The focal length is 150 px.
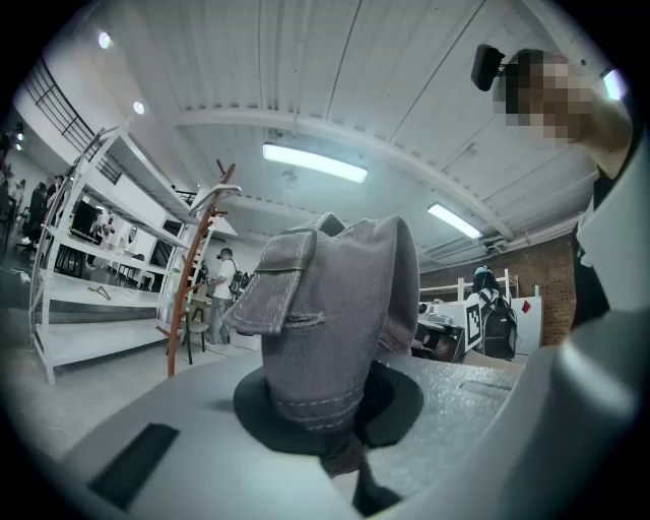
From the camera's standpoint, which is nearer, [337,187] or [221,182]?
[221,182]

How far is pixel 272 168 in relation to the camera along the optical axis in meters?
2.14

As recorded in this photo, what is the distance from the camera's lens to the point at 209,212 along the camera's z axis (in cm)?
61.3

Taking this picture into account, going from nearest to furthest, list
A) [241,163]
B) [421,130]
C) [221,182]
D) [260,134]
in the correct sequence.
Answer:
1. [221,182]
2. [421,130]
3. [260,134]
4. [241,163]

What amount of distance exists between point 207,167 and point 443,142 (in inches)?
141.53

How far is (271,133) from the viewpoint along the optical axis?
5.062 ft

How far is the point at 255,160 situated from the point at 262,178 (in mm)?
383

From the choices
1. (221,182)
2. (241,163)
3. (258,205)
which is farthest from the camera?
(258,205)

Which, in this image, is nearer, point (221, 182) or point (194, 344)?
point (221, 182)

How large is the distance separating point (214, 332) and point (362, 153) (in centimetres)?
342.9

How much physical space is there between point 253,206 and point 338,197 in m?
1.85

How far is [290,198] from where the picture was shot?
286.4cm

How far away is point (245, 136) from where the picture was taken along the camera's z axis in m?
1.58

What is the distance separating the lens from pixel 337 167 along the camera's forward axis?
154.2cm

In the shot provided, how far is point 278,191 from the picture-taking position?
269.5 centimetres

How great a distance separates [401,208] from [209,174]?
11.845 ft

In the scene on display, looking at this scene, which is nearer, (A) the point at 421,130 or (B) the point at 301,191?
(A) the point at 421,130

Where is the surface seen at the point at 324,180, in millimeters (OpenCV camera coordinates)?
(-8, -1271, 2256)

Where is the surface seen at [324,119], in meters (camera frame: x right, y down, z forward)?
(-0.005, -1.544, 1.321)

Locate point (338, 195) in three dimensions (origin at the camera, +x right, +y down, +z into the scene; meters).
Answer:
(0.240, -1.142, 2.556)

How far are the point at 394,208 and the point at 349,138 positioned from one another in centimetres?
159.7

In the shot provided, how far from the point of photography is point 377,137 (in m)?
1.41

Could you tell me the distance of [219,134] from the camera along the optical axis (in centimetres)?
152.3
